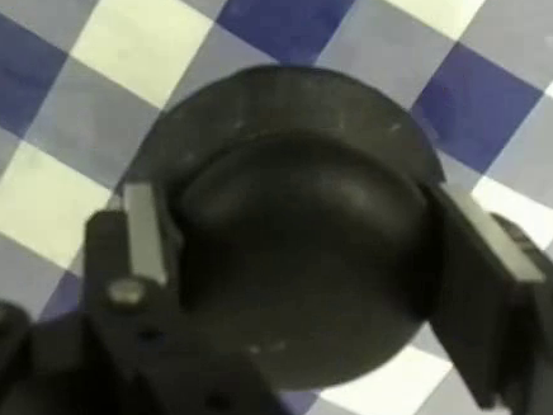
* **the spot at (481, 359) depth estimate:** 15.0 cm.
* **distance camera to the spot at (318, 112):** 16.1 cm.
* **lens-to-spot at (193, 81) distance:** 35.2 cm.
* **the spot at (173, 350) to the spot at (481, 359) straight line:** 5.7 cm.
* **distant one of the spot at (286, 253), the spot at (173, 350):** The spot at (286, 253).
